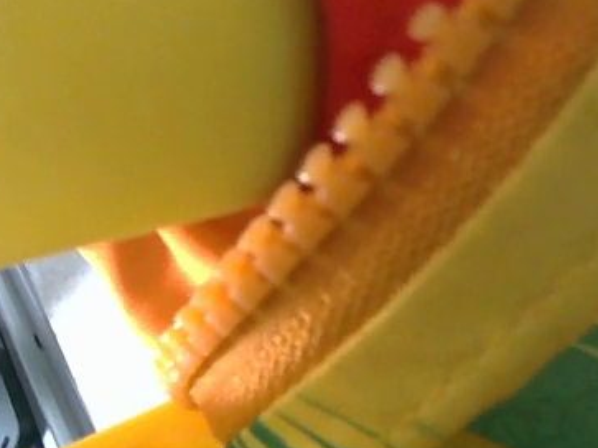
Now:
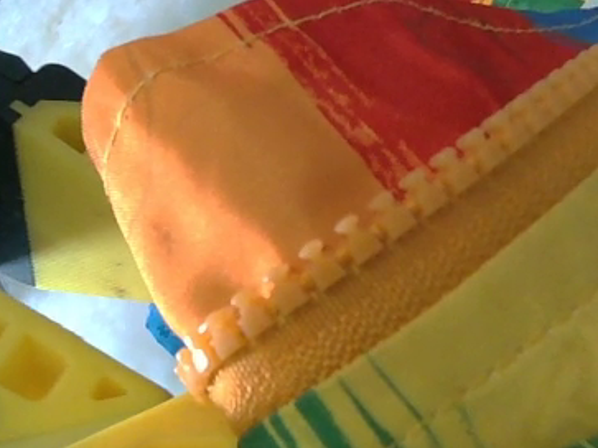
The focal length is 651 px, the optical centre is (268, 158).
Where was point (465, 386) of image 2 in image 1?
moved
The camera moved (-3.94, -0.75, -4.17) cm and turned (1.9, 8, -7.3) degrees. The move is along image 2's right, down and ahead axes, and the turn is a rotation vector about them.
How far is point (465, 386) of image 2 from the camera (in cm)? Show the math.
Same point in image 1: it moved, so can't triangulate
Depth ~ 5.8 cm
